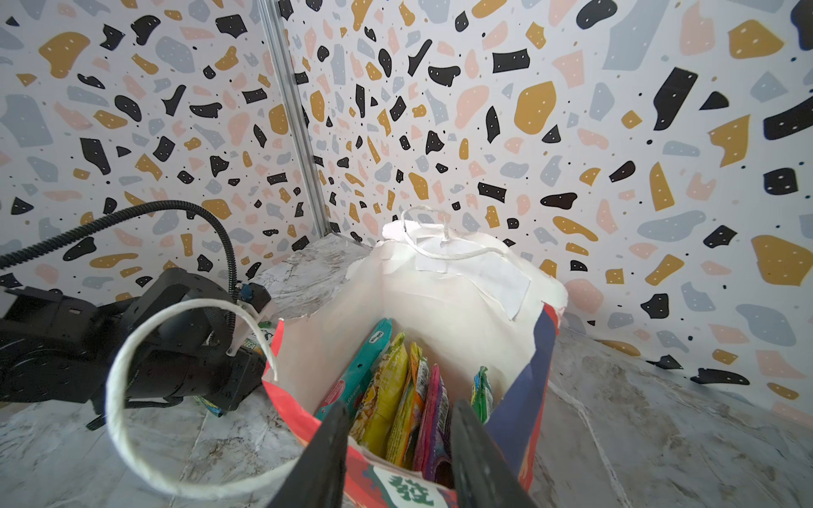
Prompt: Which direction on screen, down or up, brings the bag located at [504, 318] to the yellow packet located at [382, 396]?
Response: Down

Prompt: If the robot picked up the bag located at [504, 318], would it need to carry it left or right to reach the teal packet located at [348, 388]?
Response: Left

Prompt: Which horizontal direction does the bag located at [504, 318] take toward the yellow packet located at [382, 396] in this image, right or left?
Response: Left

